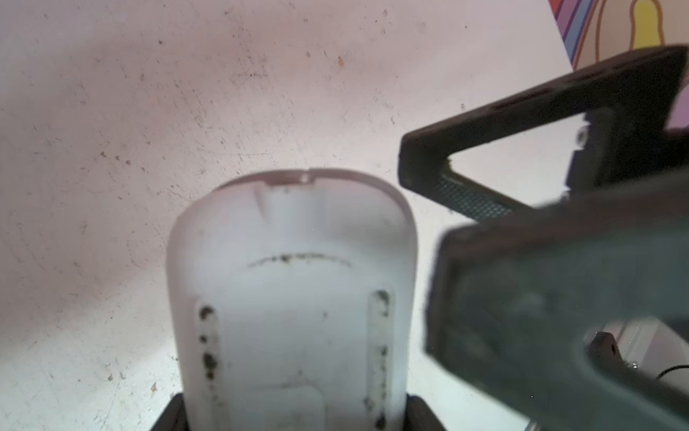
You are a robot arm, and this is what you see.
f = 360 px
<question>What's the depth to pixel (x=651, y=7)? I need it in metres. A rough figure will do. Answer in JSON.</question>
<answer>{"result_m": 0.45}</answer>
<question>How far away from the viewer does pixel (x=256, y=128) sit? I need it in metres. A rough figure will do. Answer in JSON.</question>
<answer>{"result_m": 0.21}</answer>
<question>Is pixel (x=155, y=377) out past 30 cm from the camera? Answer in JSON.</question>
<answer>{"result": false}</answer>
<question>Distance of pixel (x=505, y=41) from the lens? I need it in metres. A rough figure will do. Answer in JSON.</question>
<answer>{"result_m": 0.37}</answer>
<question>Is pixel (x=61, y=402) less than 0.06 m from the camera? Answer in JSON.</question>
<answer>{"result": false}</answer>
